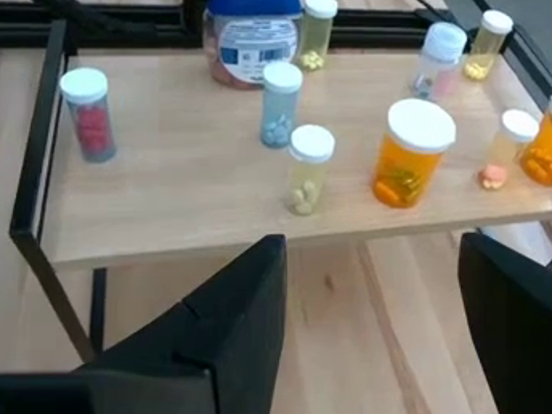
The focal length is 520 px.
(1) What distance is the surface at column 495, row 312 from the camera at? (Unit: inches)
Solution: About 3.4 in from the camera.
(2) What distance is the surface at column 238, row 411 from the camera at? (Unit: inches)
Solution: About 2.8 in from the camera.
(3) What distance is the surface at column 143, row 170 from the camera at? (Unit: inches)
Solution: About 14.3 in from the camera.
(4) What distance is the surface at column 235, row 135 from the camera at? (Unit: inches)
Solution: About 15.4 in from the camera.
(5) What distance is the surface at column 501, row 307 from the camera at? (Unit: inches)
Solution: About 3.3 in from the camera.
